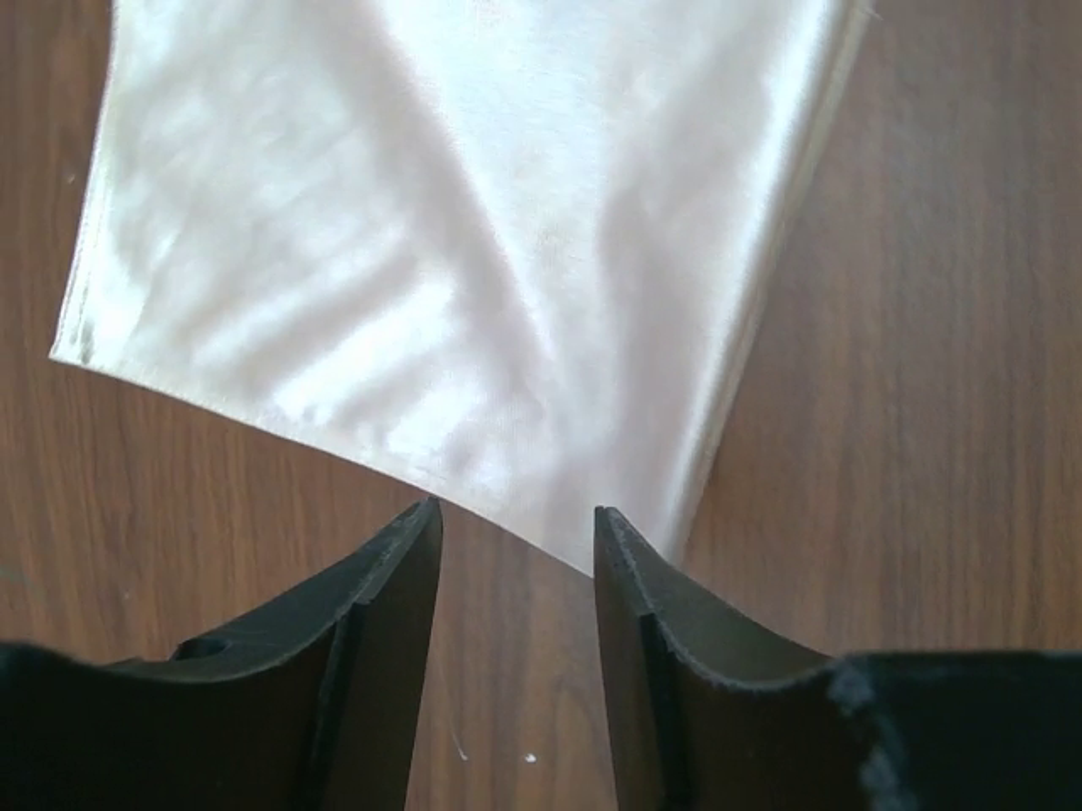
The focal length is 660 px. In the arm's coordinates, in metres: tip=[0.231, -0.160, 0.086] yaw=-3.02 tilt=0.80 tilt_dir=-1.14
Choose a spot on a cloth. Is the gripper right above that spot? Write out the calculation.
Cloth: pixel (448, 244)
Where the gripper would land: (589, 465)
Gap right in the picture ≈ -0.048 m
Gap up in the picture ≈ 0.073 m
Picture right, in the arm's axes = (cos(yaw), sin(yaw)) = (cos(-3.02), sin(-3.02)) = (-0.993, -0.121)
Picture up, in the arm's axes = (-sin(yaw), cos(yaw)) = (0.121, -0.993)
Move = gap right × picture right + gap up × picture up = -0.048 × (-0.993, -0.121) + 0.073 × (0.121, -0.993) = (0.056, -0.067) m
Goal = tip + move = (0.231, -0.160) + (0.056, -0.067) = (0.287, -0.227) m
Distance to move = √(0.056² + (-0.067)²) = 0.087 m
Lined up (within 0.02 m)? 0.087 ≥ 0.02, so no
